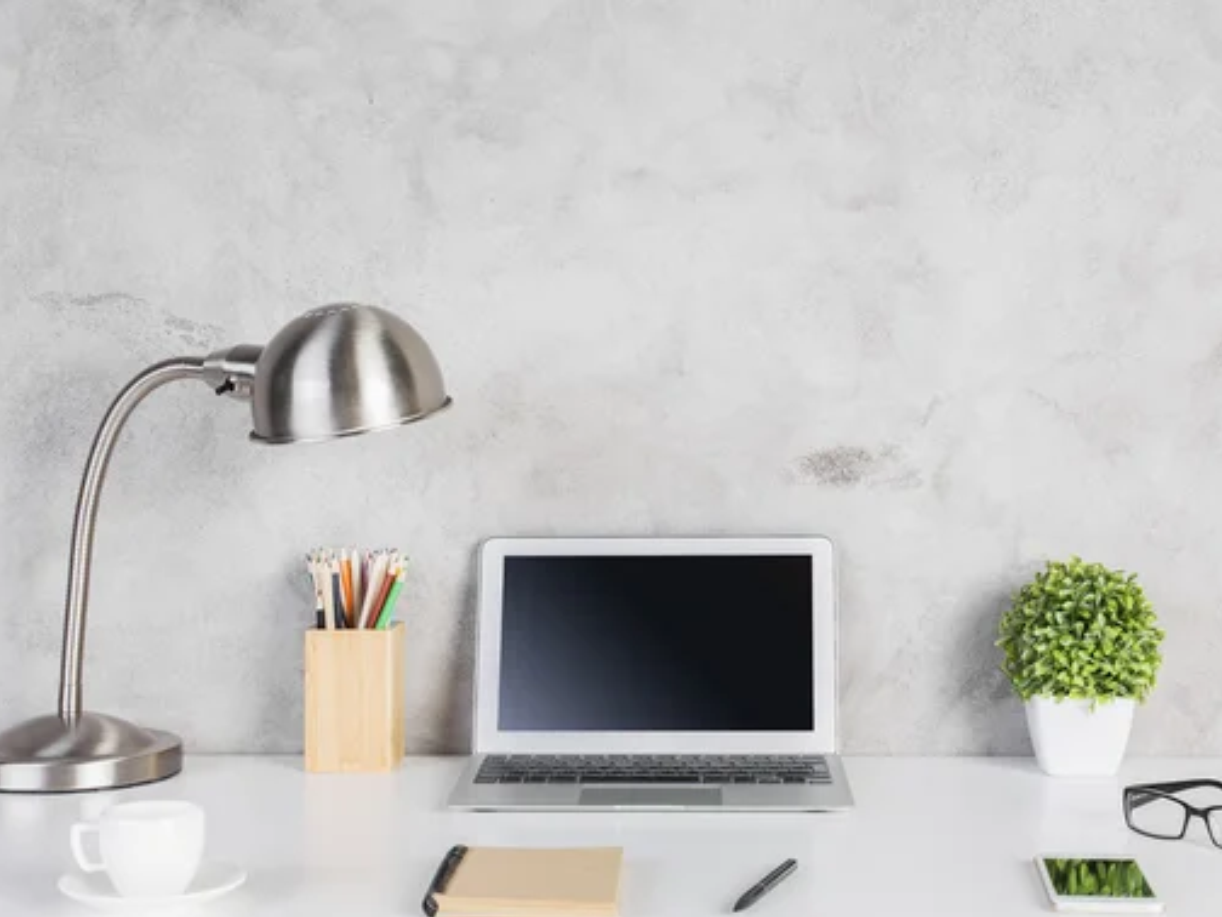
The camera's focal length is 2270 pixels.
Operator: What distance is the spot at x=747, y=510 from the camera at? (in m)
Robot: Approx. 1.924 m
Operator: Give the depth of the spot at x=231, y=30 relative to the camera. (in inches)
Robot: Approx. 75.5 in
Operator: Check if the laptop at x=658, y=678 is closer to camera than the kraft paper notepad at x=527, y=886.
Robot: No
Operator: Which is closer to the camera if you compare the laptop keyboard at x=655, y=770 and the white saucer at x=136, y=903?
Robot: The white saucer
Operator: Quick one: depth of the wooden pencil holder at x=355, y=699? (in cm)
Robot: Approx. 184.3 cm
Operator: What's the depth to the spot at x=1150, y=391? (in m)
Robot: Approx. 1.917 m
